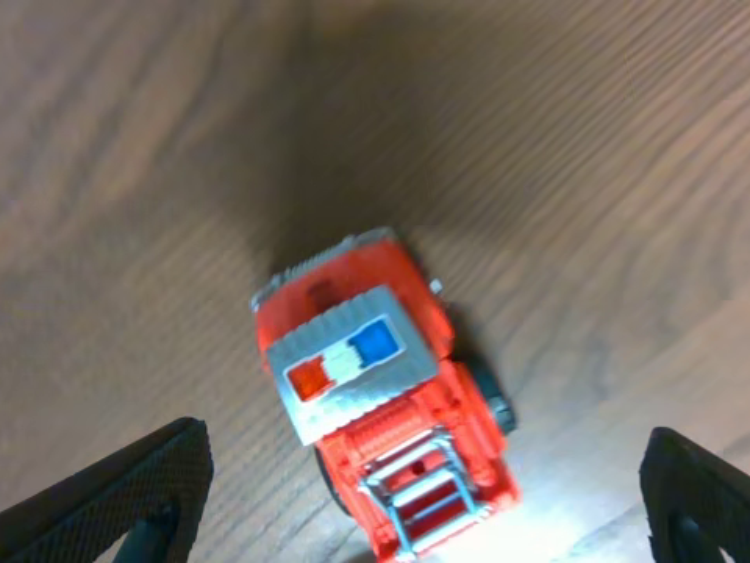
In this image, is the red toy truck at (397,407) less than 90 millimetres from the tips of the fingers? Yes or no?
yes
